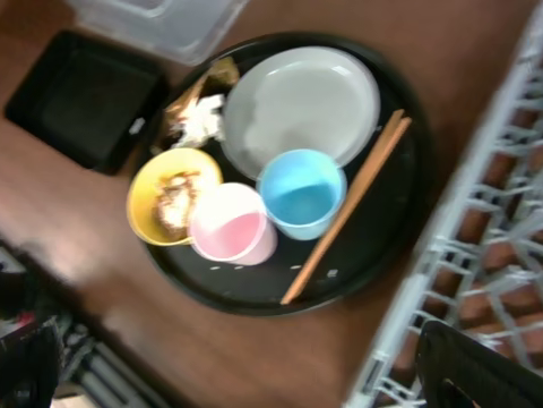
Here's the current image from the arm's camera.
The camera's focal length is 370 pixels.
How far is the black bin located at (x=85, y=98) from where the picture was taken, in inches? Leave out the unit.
23.0
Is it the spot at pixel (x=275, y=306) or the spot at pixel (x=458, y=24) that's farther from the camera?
spot at pixel (x=458, y=24)
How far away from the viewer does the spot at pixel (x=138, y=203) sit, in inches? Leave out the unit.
17.4
